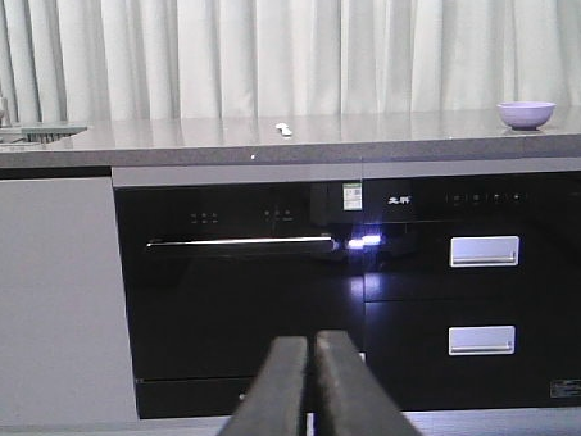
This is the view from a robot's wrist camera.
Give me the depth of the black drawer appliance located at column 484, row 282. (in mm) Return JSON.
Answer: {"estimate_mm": 1540}
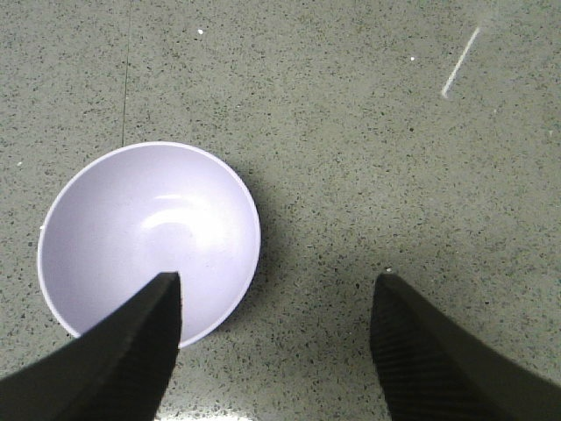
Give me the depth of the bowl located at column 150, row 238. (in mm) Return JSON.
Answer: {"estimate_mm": 312}
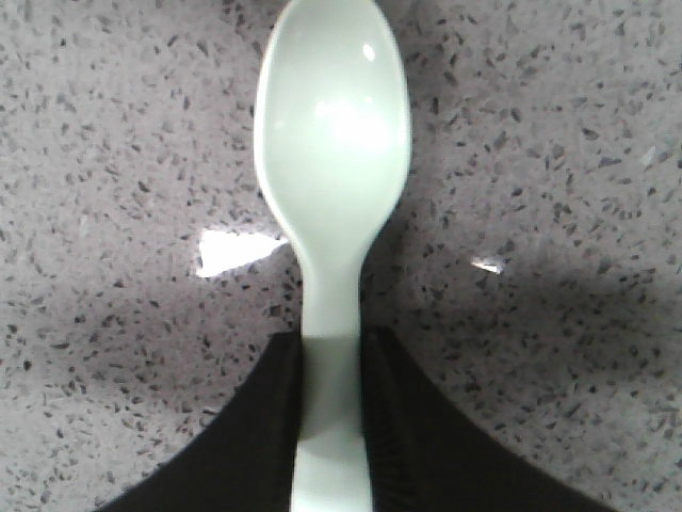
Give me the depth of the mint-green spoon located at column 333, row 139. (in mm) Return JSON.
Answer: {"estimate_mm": 106}
